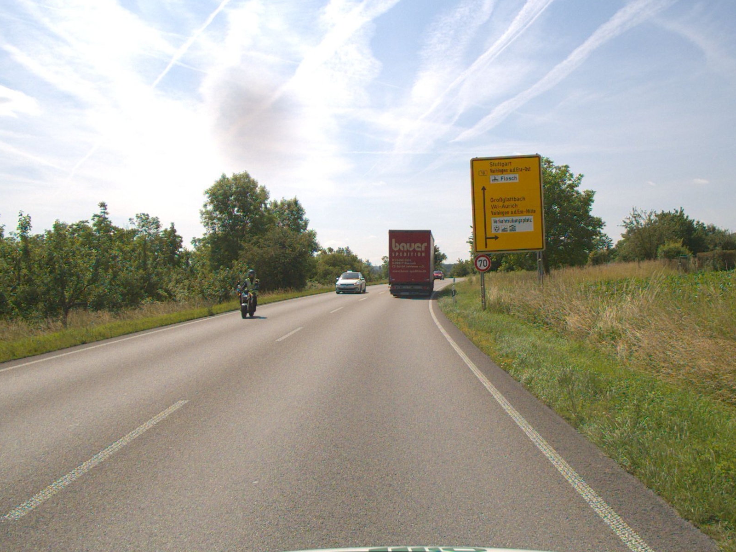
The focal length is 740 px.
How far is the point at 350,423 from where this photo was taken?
7.56m

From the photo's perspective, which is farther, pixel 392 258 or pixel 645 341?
pixel 392 258

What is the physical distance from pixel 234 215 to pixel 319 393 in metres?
59.8

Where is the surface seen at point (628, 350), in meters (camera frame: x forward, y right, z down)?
(12.82, 4.52, 1.24)

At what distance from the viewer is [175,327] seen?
21.3 metres

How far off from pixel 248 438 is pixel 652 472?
3.51m

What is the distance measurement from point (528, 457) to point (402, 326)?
1483cm

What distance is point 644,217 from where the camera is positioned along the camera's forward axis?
212 ft

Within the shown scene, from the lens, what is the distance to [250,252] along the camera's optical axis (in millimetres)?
58860

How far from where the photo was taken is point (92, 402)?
883 centimetres

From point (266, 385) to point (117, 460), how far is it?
3.98 m

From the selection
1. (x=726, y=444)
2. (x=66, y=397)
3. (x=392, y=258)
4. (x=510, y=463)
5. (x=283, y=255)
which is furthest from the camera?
(x=283, y=255)

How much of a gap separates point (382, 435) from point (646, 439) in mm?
2345

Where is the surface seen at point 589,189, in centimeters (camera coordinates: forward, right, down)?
(5967, 1798, -665)

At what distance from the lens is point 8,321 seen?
2399cm

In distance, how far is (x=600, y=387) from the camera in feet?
31.2

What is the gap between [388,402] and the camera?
8.81 meters

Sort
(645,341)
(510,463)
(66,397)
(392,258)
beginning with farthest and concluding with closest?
(392,258) > (645,341) > (66,397) > (510,463)

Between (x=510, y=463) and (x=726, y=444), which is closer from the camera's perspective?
(x=726, y=444)

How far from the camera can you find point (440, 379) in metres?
10.7

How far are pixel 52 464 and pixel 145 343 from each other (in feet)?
35.4

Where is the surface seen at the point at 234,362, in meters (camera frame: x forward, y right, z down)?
(12.58, -2.24, 1.39)

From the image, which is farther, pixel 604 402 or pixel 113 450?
pixel 604 402
